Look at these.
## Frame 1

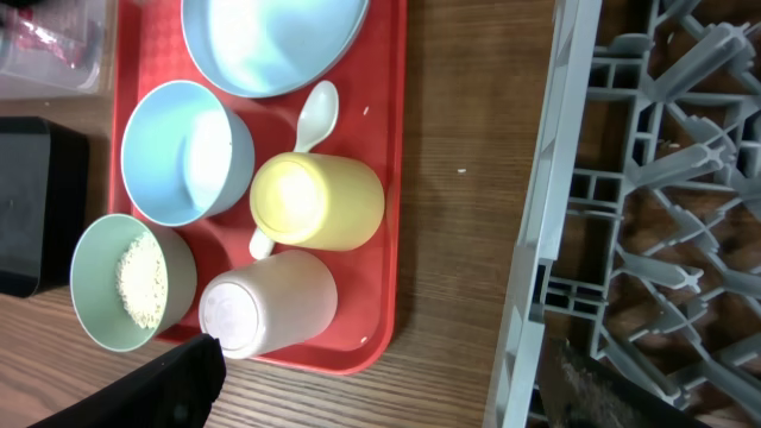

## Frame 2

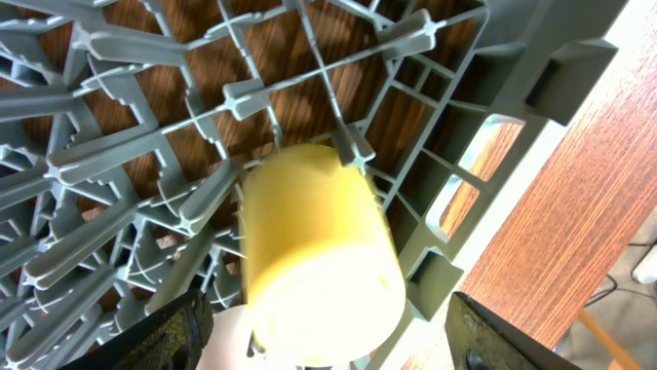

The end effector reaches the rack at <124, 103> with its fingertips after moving 4.6 inches to the left, 1.3 inches up and 4.7 inches forward.
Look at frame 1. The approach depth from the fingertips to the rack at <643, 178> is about 5.4 inches.
